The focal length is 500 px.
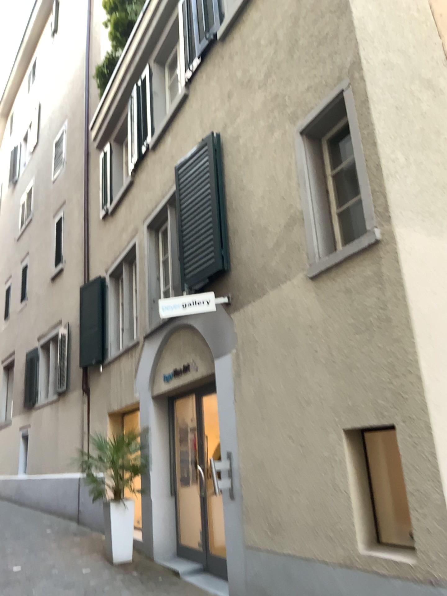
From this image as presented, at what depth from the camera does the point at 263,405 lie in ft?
13.8

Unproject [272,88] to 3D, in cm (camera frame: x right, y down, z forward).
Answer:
(43, -186, 449)

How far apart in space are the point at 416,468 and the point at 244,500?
2.05 metres

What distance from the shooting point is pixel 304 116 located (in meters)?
3.97

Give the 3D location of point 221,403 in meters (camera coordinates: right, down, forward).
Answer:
(-0.03, 1.02, 4.82)

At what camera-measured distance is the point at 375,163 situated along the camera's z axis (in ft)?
10.7

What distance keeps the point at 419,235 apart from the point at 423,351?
769mm

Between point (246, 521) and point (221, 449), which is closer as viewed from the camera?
point (246, 521)

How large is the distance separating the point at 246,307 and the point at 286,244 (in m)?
0.77

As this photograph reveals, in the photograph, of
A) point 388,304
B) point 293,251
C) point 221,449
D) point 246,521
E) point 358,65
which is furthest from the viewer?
point 221,449

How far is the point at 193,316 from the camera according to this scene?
4977 mm

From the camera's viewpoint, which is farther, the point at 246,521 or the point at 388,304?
the point at 246,521

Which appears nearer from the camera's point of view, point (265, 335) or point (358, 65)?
point (358, 65)

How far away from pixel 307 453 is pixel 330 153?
242cm

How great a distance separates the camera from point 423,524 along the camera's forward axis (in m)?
2.68

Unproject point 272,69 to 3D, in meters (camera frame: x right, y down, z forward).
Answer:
(0.43, -2.04, 4.52)

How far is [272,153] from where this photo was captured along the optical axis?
441 cm

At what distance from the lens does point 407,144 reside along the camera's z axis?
3.47 m

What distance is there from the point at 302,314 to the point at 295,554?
1.74m

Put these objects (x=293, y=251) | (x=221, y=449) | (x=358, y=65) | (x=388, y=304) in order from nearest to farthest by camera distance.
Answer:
(x=388, y=304), (x=358, y=65), (x=293, y=251), (x=221, y=449)

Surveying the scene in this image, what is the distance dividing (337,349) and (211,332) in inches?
67.9

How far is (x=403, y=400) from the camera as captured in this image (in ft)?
9.48

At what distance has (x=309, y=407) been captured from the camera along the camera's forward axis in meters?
3.65
